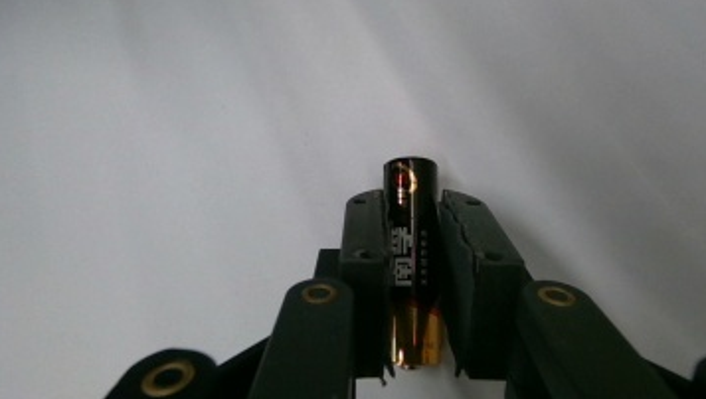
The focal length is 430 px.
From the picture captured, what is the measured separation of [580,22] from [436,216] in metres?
0.08

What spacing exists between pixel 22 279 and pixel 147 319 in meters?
0.05

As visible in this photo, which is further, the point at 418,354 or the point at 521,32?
the point at 521,32

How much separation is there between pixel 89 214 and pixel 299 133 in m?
0.08

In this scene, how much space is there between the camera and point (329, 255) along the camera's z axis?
8.7 cm

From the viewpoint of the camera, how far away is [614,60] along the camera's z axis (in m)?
0.11

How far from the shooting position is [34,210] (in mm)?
156

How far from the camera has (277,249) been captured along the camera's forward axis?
12.5 cm

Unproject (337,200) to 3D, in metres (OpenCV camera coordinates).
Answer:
(-0.004, 0.000, 0.124)

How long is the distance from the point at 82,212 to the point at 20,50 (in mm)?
90

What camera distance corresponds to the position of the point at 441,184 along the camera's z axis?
115 millimetres

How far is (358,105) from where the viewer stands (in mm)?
131

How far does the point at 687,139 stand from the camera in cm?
10.2

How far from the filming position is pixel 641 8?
115 mm

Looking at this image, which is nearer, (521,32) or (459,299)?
(459,299)

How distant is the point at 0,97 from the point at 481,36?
0.19 meters

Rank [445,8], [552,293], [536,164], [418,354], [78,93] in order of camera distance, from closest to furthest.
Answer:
[552,293]
[418,354]
[536,164]
[445,8]
[78,93]

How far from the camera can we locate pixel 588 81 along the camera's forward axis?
0.11 metres

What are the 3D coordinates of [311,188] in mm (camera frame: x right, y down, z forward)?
(-12, -3, 127)

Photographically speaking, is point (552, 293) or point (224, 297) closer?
point (552, 293)

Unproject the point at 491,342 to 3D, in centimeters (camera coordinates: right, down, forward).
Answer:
(2.4, 2.5, 7.3)

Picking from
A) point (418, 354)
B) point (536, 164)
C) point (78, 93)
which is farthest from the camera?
point (78, 93)

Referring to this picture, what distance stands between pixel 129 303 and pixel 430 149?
10.2 cm
